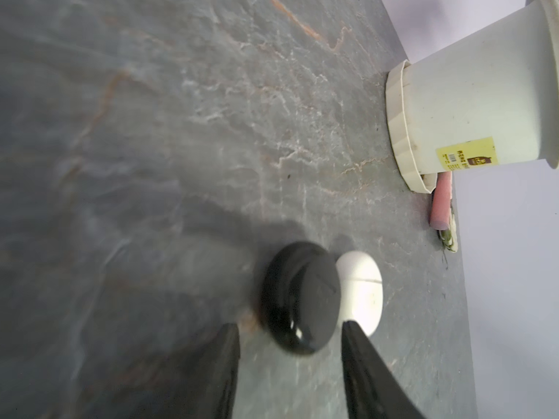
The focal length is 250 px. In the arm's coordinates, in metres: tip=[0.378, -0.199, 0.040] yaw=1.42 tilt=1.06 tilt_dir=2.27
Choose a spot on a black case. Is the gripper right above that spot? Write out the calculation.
Black case: pixel (300, 296)
Where the gripper would land: (248, 328)
Gap right in the picture ≈ 0.011 m
Gap up in the picture ≈ 0.013 m
Picture right, in the arm's axes = (cos(yaw), sin(yaw)) = (cos(1.42), sin(1.42)) = (0.150, 0.989)
Picture up, in the arm's axes = (-sin(yaw), cos(yaw)) = (-0.989, 0.150)
Move = gap right · picture right + gap up · picture up = 0.011 · (0.150, 0.989) + 0.013 · (-0.989, 0.150) = (-0.011, 0.013) m
Goal = tip + move = (0.378, -0.199) + (-0.011, 0.013) = (0.367, -0.186) m
Distance to move = √((-0.011)² + 0.013²) = 0.017 m
Lined up (within 0.02 m)? 0.017 < 0.02, so yes
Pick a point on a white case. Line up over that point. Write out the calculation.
White case: pixel (361, 291)
Where the gripper would land: (248, 328)
Gap right in the picture ≈ 0.069 m
Gap up in the picture ≈ 0.011 m
Picture right, in the arm's axes = (cos(yaw), sin(yaw)) = (cos(1.42), sin(1.42)) = (0.150, 0.989)
Picture up, in the arm's axes = (-sin(yaw), cos(yaw)) = (-0.989, 0.150)
Move = gap right · picture right + gap up · picture up = 0.069 · (0.150, 0.989) + 0.011 · (-0.989, 0.150) = (-0.001, 0.070) m
Goal = tip + move = (0.378, -0.199) + (-0.001, 0.070) = (0.377, -0.129) m
Distance to move = √((-0.001)² + 0.070²) = 0.070 m
Lined up before moving (within 0.02 m)? 0.070 ≥ 0.02, so no
